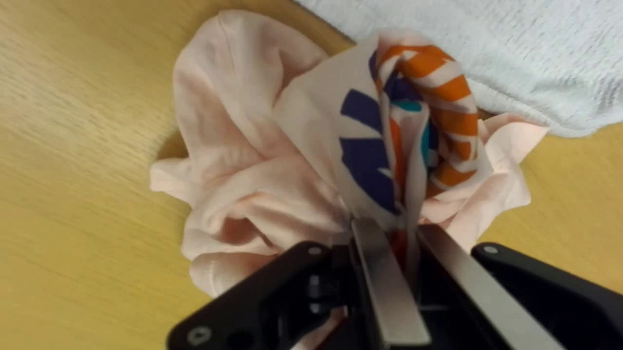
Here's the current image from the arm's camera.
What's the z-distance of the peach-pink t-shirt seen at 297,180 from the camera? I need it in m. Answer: 0.167 metres
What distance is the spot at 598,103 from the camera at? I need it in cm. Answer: 23.4 centimetres
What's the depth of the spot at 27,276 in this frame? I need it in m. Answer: 0.269 metres
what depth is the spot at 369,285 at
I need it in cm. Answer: 9.3 centimetres
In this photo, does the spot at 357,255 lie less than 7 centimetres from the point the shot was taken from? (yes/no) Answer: no
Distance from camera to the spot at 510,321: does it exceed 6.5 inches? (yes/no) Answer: no
